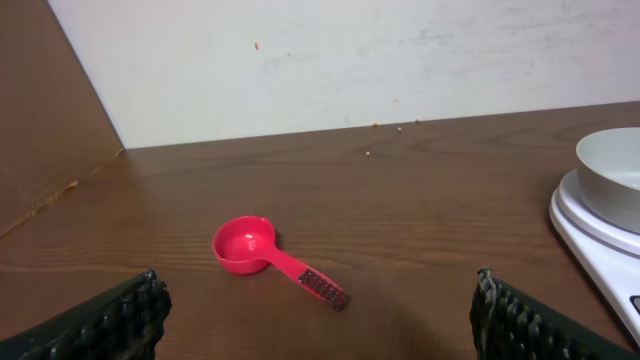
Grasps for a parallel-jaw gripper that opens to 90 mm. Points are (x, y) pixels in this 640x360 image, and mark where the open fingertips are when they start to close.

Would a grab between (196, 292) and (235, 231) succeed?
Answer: No

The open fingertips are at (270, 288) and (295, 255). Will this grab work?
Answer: Yes

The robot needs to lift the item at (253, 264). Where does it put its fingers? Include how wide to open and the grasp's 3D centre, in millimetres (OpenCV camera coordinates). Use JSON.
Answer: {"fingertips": [[266, 283], [277, 229]], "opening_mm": 79, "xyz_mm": [-53, 77, 342]}

